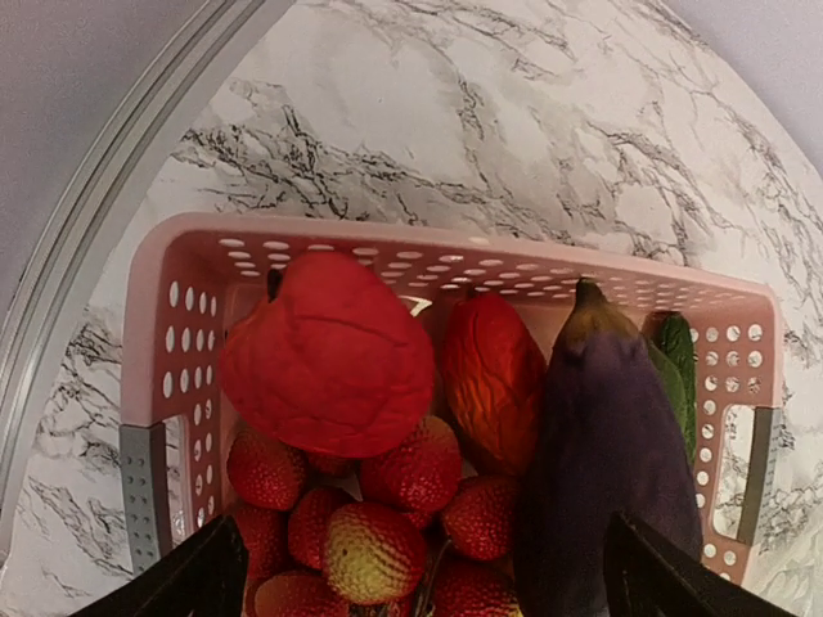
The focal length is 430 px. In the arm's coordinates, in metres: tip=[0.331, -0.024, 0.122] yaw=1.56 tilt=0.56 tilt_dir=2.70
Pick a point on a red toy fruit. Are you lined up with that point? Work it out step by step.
Red toy fruit: at (327, 369)
Spot straight below the gripper: (385, 478)
Gap right in the image ≈ -0.019 m
Gap up in the image ≈ 0.041 m
Image right, in the arm's axes = (cos(yaw), sin(yaw)) = (cos(1.56), sin(1.56)) = (0.011, 1.000)
Image up, in the arm's axes = (-sin(yaw), cos(yaw)) = (-1.000, 0.011)
Move = gap right × image right + gap up × image up = -0.019 × (0.011, 1.000) + 0.041 × (-1.000, 0.011) = (-0.041, -0.019) m
New position = tip + move = (0.331, -0.024) + (-0.041, -0.019) = (0.290, -0.043) m
Distance to move = √((-0.041)² + (-0.019)²) = 0.045 m
Lined up (within 0.02 m)? 0.045 ≥ 0.02, so no
